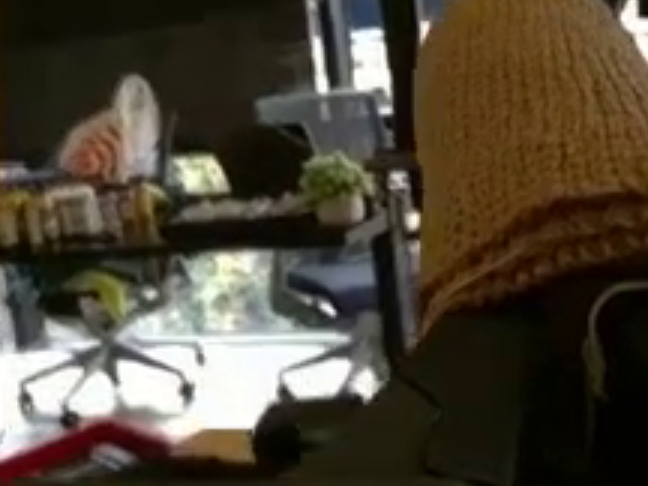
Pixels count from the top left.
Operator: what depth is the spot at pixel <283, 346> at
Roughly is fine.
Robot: 356cm
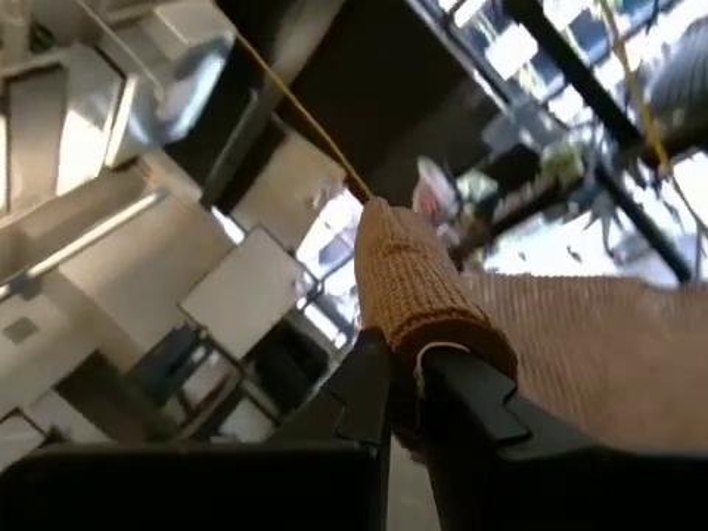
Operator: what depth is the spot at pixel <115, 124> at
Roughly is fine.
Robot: 341cm
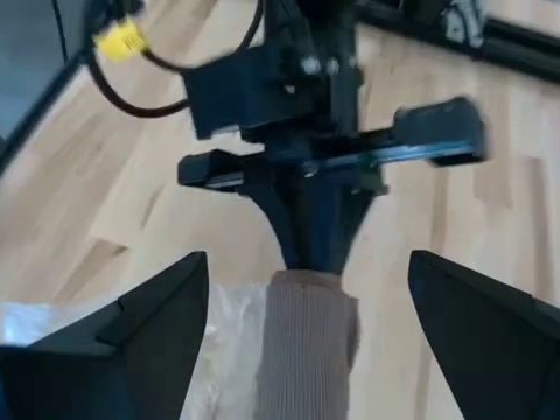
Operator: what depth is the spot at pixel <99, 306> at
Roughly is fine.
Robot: 30cm
